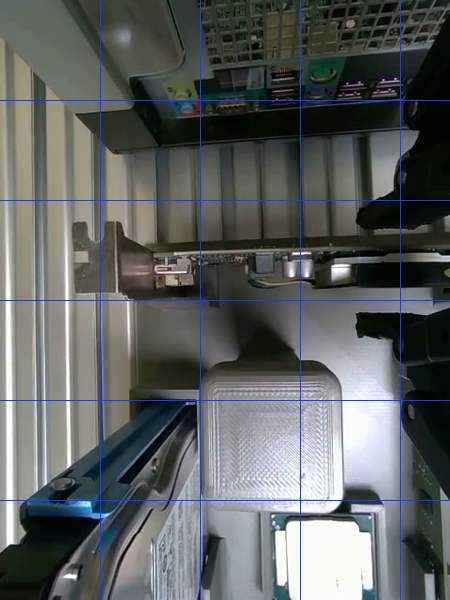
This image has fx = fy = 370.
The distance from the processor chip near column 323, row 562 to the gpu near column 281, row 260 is 162 millimetres.
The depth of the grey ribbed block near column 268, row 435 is 71 millimetres.
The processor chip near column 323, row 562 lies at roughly 190 millimetres from the camera.
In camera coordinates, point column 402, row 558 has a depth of 199 millimetres.
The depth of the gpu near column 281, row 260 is 141 millimetres.
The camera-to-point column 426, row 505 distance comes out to 187 millimetres.
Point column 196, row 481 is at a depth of 175 millimetres.
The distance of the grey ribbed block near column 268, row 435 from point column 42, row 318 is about 205 millimetres.
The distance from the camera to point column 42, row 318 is 232 millimetres.
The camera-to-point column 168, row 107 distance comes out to 195 millimetres.
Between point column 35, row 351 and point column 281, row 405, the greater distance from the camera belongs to point column 35, row 351.
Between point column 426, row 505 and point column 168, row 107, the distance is 248 millimetres.
